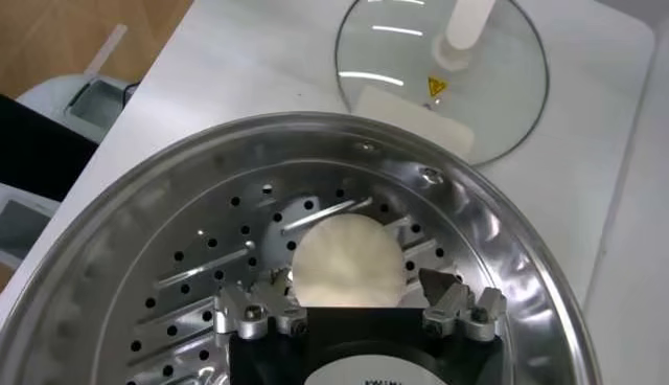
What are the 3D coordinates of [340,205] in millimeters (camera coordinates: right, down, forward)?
(1, 7, 253)

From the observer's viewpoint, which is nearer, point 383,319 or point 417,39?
point 383,319

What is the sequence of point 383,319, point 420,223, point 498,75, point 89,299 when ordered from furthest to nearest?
point 498,75
point 420,223
point 89,299
point 383,319

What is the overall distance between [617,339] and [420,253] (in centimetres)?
31.4

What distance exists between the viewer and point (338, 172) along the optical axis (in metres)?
0.257

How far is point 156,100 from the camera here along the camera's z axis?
16.54 inches

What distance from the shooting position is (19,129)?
68.7cm

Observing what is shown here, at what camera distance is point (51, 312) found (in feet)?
0.570

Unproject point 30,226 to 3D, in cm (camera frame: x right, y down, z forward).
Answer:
(-78.6, 7.6, 87.8)

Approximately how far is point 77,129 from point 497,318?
3.632ft

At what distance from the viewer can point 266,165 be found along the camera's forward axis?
0.252m

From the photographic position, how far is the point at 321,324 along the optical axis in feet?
0.492

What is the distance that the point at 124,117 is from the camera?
41.2cm

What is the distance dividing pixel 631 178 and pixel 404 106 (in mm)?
390

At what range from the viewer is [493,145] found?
1.410 feet

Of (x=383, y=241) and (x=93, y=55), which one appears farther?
(x=93, y=55)

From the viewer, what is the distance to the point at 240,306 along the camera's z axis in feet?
0.495

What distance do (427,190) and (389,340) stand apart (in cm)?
12.7

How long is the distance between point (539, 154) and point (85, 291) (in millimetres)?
473

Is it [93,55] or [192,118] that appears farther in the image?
[93,55]

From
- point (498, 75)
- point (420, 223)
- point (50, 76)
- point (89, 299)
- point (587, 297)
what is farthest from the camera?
point (50, 76)

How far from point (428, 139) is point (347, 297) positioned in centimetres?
10.1

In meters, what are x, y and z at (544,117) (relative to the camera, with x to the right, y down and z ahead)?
(0.264, -0.101, 0.443)
